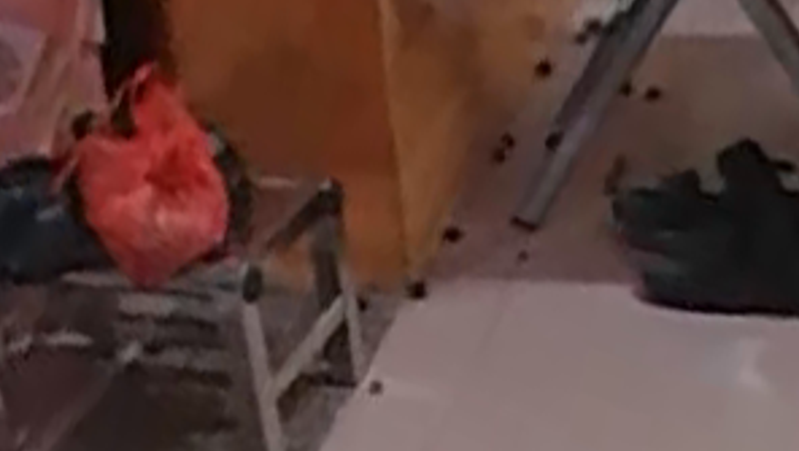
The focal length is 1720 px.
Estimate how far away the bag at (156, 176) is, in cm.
153.2
